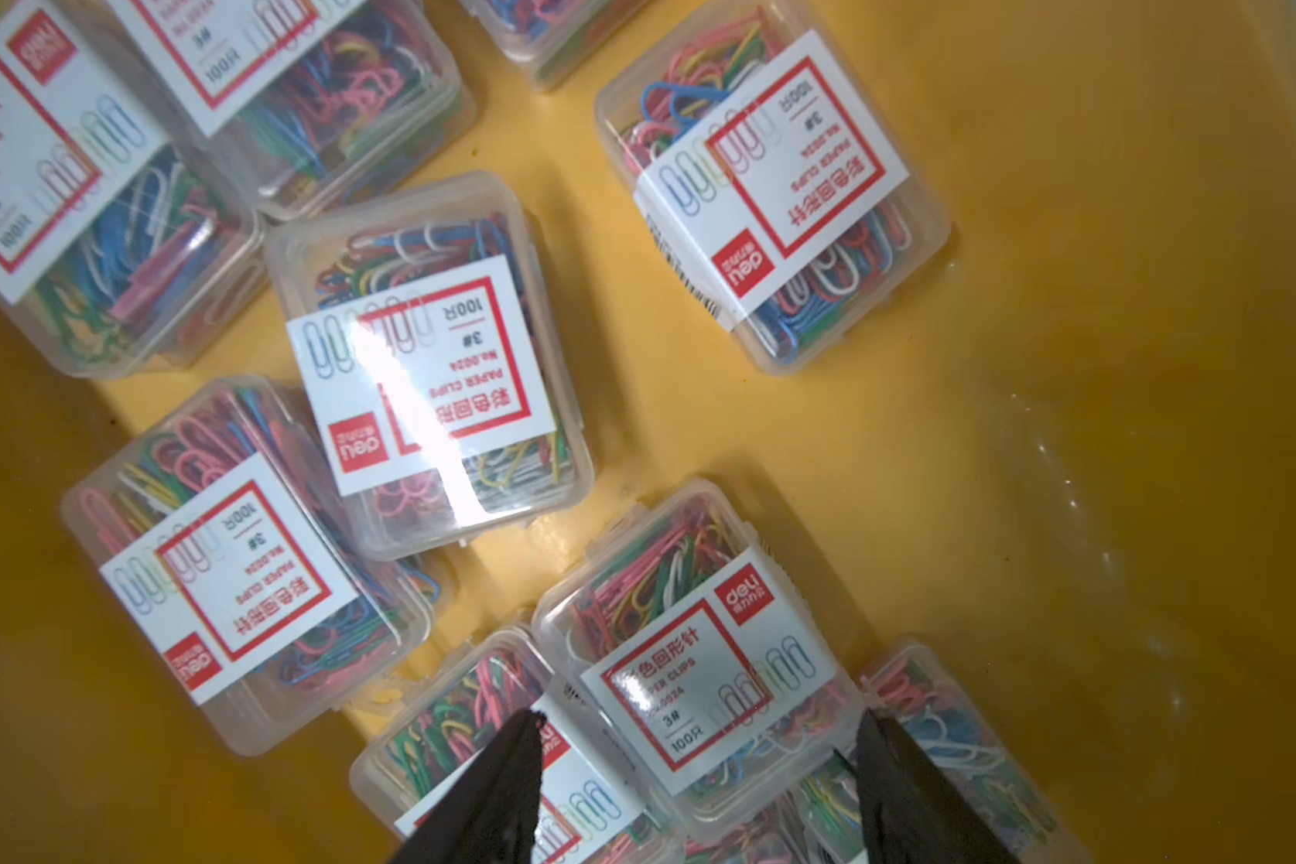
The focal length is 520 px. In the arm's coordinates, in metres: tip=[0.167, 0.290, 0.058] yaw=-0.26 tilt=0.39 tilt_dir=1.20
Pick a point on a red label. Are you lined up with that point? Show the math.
Red label: pixel (743, 590)
Spot straight below the gripper: (688, 672)
Offset right in the picture: about 0.013 m
Offset up in the picture: about 0.018 m
Picture right, in the arm's axes = (cos(yaw), sin(yaw)) = (cos(-0.26), sin(-0.26)) = (0.966, -0.257)
Picture up, in the arm's axes = (-sin(yaw), cos(yaw)) = (0.257, 0.966)
Move = offset right * picture right + offset up * picture up = 0.013 * (0.966, -0.257) + 0.018 * (0.257, 0.966) = (0.017, 0.014) m
New position = tip + move = (0.167, 0.290) + (0.017, 0.014) = (0.184, 0.304) m
Distance to move = sqrt(0.017^2 + 0.014^2) = 0.022 m
Lined up (within 0.02 m)? 0.022 >= 0.02, so no
